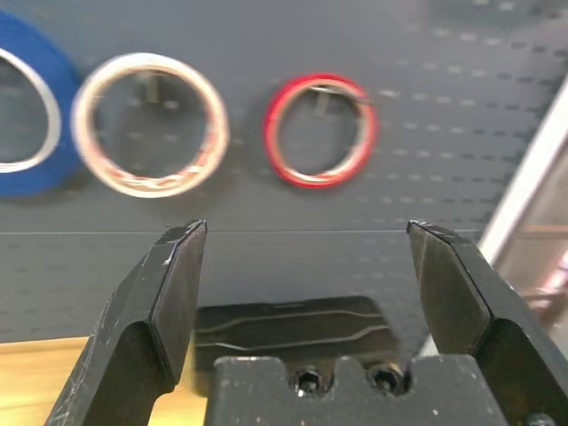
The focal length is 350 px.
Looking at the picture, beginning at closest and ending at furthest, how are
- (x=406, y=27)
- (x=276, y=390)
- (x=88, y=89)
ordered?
(x=276, y=390) → (x=88, y=89) → (x=406, y=27)

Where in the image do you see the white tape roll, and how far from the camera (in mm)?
[150,125], 247 mm

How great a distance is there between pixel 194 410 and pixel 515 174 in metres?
0.37

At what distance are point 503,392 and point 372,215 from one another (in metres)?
0.26

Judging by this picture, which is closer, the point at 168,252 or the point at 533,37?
the point at 168,252

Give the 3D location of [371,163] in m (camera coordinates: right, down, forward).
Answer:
(0.078, -0.040, 0.300)

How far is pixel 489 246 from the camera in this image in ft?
1.26

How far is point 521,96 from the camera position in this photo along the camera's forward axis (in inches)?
11.74

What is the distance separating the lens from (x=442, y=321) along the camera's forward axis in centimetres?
9.7

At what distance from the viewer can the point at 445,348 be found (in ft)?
0.31

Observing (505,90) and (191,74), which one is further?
(505,90)

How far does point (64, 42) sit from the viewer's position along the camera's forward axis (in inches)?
8.37

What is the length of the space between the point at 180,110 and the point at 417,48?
7.10 inches

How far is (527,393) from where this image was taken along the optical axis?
0.07m

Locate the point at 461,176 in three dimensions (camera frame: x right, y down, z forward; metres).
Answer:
(0.171, -0.032, 0.328)

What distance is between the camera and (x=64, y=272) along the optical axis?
291 millimetres

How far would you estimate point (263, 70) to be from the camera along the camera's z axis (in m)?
0.24

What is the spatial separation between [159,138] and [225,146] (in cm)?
4.8
